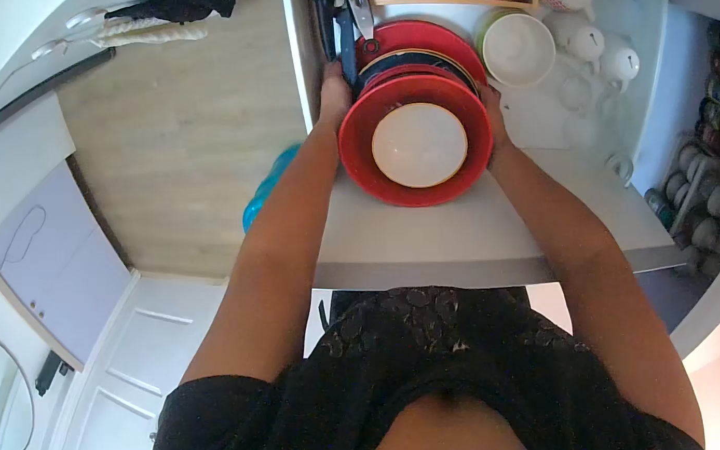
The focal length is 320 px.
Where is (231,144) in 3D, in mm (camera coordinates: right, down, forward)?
(-506, -311, 1155)

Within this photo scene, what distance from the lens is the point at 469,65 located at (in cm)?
40.4

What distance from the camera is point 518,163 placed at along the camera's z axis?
363 millimetres

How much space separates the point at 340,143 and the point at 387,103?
0.08 meters

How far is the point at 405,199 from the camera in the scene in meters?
0.43

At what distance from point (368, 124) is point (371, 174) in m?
0.07

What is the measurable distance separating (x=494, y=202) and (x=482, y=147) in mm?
79

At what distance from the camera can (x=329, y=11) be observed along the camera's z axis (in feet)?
1.18

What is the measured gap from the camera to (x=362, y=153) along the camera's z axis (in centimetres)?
40.3

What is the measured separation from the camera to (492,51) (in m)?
0.46

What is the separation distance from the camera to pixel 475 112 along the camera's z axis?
34.6cm

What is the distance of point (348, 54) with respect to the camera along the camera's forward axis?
39.4cm

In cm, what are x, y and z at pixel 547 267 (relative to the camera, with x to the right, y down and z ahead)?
(21.5, 5.1, 32.2)

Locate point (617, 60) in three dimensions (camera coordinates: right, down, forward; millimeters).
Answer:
(401, -253, 324)

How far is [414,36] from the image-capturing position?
388 mm
